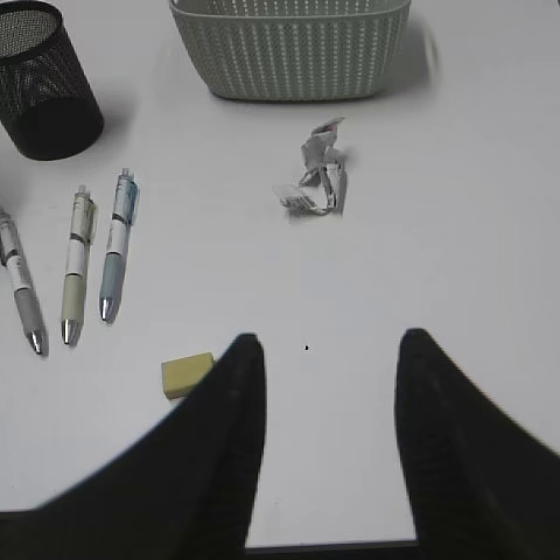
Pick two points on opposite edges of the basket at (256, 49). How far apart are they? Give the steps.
True size ≈ 17.9 cm
Opposite edges: (188, 50), (396, 50)
Size in the image = 396 - 188 = 208 px
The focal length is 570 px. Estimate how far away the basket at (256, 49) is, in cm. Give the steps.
Depth = focal length · true size / size in the image = 570 · 17.9 / 208 = 49.1 cm
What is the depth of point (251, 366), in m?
0.101
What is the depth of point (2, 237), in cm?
43.7
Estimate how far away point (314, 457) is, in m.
0.335
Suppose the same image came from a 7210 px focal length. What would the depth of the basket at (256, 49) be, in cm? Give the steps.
Depth = focal length · true size / size in the image = 7210 · 17.9 / 208 = 620.5 cm
